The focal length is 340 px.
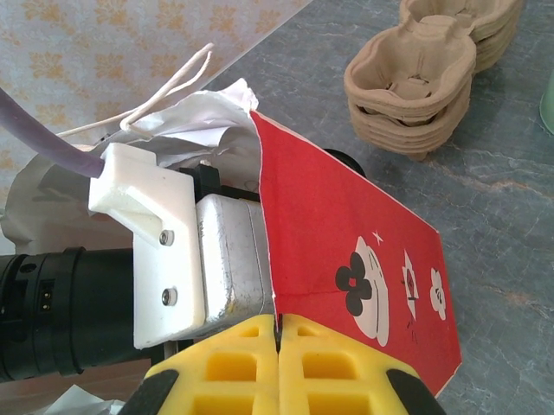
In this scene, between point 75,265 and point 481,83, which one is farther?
point 481,83

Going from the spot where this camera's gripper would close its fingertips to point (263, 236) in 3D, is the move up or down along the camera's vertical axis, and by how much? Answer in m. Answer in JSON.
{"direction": "up", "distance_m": 0.024}

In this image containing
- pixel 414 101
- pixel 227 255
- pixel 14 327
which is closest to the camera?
pixel 227 255

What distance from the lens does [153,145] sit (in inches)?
5.24

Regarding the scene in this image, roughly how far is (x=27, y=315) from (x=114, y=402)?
0.284ft

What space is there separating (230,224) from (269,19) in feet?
2.196

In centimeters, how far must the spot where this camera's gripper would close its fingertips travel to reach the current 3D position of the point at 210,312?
2.2

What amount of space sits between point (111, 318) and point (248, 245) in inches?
3.18

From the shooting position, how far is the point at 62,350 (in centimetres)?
14.1

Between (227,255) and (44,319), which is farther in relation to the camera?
(44,319)

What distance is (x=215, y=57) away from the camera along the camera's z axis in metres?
0.673

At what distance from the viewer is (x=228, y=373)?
72 millimetres

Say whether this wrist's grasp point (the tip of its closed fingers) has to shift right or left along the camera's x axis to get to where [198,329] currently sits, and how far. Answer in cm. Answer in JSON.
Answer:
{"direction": "left", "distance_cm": 2.6}

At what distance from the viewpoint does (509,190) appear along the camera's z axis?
336mm

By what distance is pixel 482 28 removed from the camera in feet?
1.022

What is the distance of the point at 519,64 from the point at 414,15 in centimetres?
14.1

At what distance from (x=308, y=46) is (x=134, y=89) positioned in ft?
1.134

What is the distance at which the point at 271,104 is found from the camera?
528 millimetres

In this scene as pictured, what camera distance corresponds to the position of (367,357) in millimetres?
68

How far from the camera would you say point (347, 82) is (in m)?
0.326

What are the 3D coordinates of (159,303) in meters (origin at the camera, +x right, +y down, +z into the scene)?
(-0.040, 0.033, 0.111)

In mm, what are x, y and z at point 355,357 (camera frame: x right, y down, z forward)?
(15, 31, 68)

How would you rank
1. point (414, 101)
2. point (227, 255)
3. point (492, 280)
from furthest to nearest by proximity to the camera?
point (492, 280) > point (414, 101) > point (227, 255)

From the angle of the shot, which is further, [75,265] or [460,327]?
[460,327]

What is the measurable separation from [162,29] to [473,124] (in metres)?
0.528

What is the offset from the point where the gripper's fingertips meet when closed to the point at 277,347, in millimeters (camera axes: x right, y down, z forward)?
(-1, -4, -20)

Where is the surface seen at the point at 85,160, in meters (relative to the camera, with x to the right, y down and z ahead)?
(-0.060, -0.014, 0.103)
